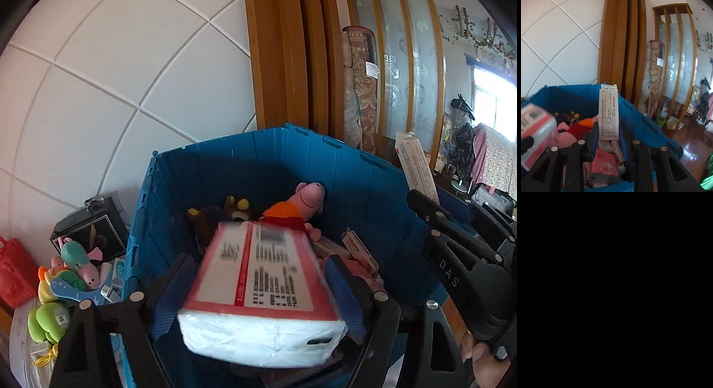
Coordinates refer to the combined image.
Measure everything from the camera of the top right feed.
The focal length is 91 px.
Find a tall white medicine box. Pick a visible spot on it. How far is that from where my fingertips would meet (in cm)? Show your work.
Where the fingertips would meet: at (609, 125), depth ≈ 12.9 cm
Tall white medicine box: at (609, 109), depth ≈ 11.8 cm
Forward = object depth − fingertip depth = 11.8 − 12.9 = -1.1 cm
Right of the fingertips ≈ -0.1 cm
Down from the fingertips ≈ -2.5 cm
Straight-line distance = √(forward² + right² + down²) = √((-1.1)² + (-0.1)² + (-2.5)²) = 2.7 cm
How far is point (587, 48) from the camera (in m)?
0.674
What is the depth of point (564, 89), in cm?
51.8
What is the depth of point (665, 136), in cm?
15.2
